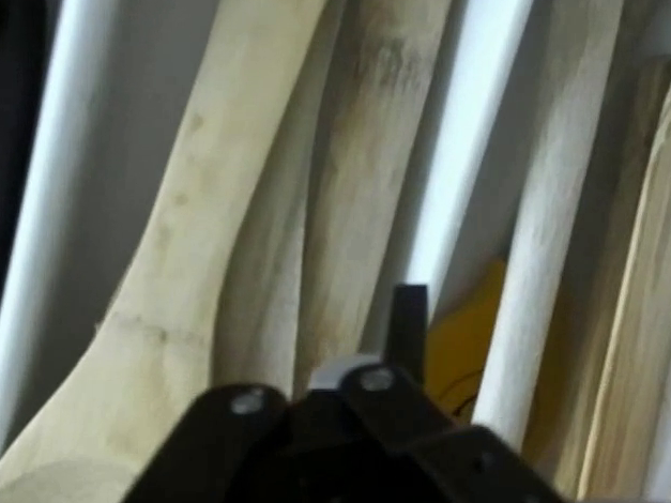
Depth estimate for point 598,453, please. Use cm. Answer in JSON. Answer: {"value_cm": 21.5}
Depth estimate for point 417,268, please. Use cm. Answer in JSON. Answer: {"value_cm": 22.4}
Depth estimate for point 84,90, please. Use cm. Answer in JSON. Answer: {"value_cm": 18.7}
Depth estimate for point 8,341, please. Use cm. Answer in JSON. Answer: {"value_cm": 19.5}
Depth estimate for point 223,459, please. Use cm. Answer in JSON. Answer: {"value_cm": 10.4}
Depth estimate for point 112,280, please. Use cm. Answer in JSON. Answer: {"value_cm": 21.1}
